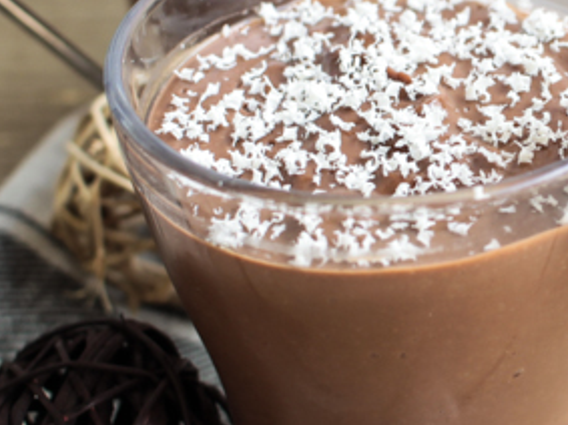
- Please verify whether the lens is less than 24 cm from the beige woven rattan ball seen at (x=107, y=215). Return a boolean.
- false
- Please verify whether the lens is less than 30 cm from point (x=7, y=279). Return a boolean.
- false
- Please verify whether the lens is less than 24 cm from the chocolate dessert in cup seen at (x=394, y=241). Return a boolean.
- false
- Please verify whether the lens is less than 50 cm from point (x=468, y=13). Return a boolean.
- true
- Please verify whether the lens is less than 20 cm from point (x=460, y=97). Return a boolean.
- false
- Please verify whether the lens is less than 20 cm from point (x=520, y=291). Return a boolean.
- false
